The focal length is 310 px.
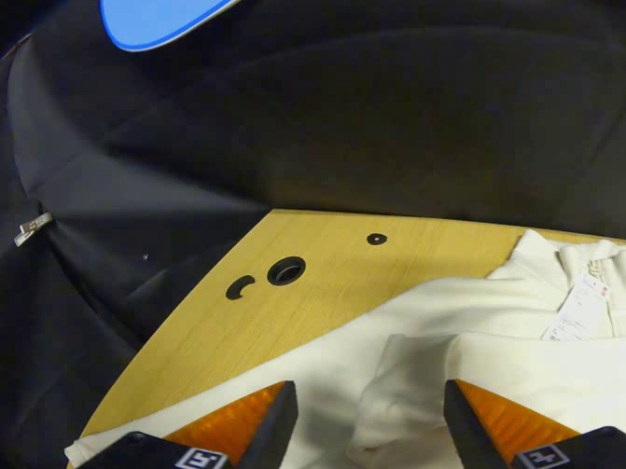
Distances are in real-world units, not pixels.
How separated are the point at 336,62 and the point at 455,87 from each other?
0.325ft

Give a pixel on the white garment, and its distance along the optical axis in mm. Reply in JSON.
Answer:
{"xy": [514, 382], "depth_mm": 145}

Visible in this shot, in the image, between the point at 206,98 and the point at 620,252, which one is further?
the point at 206,98

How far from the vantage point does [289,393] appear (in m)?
0.128

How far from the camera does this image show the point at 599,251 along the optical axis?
0.684 feet

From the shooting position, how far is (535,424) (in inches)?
2.63

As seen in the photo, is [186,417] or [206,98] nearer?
[186,417]

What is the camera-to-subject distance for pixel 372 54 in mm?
193

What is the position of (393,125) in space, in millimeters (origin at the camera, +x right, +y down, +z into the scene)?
(71, -118, 258)

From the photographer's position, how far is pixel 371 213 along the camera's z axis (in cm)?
40.5

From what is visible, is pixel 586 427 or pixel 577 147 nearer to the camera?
pixel 586 427

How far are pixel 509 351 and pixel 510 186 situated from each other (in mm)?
186

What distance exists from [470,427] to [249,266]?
37.2 cm

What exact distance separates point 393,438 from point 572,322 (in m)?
0.181

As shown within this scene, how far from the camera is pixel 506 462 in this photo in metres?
0.051

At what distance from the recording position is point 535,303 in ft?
0.643

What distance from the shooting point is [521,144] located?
20.3 cm

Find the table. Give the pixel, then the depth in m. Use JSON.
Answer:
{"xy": [292, 307], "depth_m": 0.327}

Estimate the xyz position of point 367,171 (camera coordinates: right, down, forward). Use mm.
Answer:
(59, -82, 330)

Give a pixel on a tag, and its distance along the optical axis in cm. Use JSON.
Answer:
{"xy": [579, 307], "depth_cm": 17.5}
